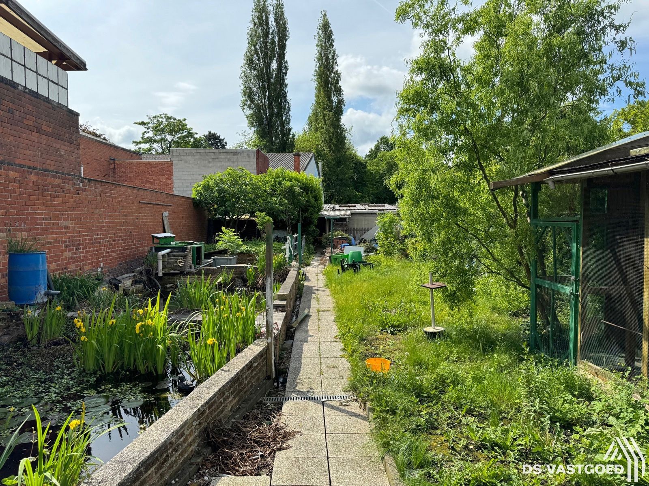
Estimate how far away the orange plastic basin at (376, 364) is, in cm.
500.4
